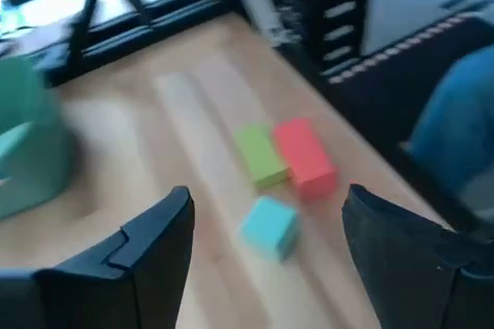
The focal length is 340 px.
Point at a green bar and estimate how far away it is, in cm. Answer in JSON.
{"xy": [258, 155], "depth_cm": 29.0}
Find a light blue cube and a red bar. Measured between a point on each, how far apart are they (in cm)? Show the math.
Light blue cube: pixel (271, 227), depth ≈ 23.3 cm
Red bar: pixel (302, 158), depth ≈ 26.2 cm
Offset in the image plane ≈ 5.4 cm
Depth offset = 26.2 − 23.3 = 2.9 cm
Straight-line distance = √(offset in the image plane² + depth offset²) = √(5.4² + 2.9²) = 6.1 cm
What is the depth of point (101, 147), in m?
0.35
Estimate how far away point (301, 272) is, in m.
0.24
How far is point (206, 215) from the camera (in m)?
0.28
